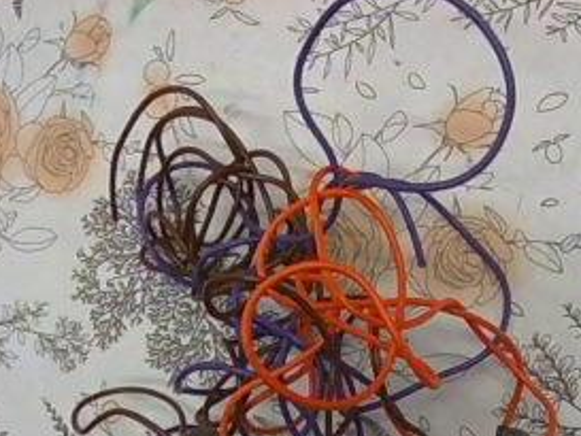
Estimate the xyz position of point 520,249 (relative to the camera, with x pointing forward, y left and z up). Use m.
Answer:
(0.223, -0.062, -0.008)

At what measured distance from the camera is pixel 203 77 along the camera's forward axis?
10.94 inches

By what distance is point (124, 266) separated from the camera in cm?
27.9

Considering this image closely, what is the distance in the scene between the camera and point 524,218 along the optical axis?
8.82 inches

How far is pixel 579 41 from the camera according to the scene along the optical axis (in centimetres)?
22.6

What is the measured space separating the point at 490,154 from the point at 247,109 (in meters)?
0.079

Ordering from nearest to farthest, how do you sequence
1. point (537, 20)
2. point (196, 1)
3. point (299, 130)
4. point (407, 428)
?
point (407, 428)
point (537, 20)
point (299, 130)
point (196, 1)

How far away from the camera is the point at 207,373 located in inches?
10.16

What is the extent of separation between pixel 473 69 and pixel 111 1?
130 millimetres

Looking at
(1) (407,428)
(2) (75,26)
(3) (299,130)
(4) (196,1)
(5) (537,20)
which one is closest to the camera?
(1) (407,428)

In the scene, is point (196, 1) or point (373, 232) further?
point (196, 1)

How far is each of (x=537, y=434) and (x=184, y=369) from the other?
0.111 metres

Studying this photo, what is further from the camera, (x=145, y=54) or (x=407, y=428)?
(x=145, y=54)

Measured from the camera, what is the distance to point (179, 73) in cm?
28.2

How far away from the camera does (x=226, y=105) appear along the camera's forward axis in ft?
0.893

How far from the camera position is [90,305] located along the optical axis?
282 mm

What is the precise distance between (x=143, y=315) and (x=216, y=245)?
0.146 ft

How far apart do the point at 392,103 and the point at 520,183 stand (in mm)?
45

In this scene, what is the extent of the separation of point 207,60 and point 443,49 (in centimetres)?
7.8

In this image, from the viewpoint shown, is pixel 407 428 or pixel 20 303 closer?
pixel 407 428

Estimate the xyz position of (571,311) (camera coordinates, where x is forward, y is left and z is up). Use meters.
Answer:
(0.214, -0.074, -0.024)

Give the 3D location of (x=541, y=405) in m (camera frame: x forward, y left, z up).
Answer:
(0.212, -0.066, -0.049)

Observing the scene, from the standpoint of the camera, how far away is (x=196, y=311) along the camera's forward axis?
0.264 metres
